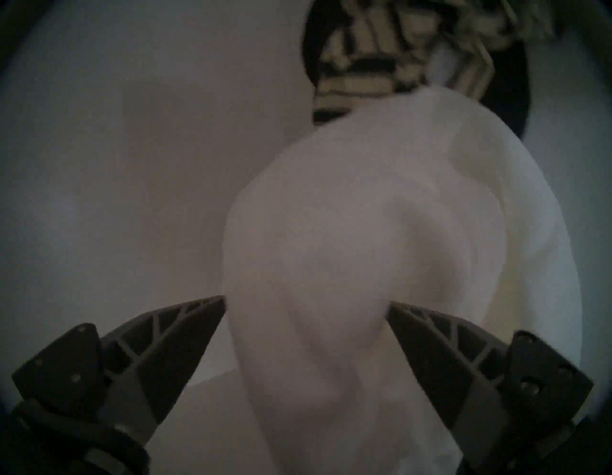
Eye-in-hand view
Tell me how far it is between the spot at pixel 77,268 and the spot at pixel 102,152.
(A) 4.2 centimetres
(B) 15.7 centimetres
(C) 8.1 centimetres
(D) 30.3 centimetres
B

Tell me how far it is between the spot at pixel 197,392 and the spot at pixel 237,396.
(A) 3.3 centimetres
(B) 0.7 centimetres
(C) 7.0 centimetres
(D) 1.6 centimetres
C

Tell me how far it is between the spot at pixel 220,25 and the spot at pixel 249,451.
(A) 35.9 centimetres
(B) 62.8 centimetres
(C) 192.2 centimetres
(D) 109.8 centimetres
B

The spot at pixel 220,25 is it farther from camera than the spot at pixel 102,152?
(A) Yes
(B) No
A

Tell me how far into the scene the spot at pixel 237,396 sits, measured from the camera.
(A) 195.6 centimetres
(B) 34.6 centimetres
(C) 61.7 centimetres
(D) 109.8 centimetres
B

